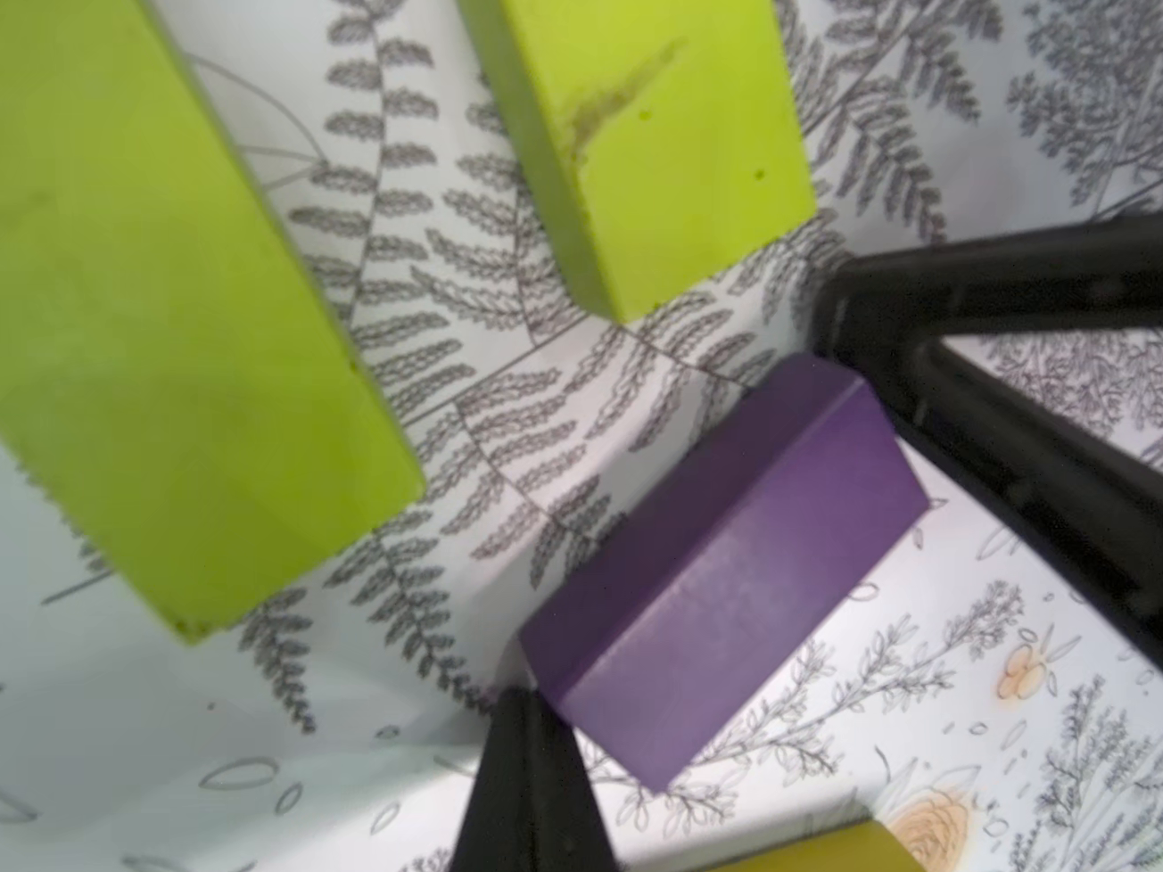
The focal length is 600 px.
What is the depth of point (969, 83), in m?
0.097
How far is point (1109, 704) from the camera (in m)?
0.159
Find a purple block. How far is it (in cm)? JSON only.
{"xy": [788, 502], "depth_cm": 8.5}
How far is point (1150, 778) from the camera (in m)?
0.178
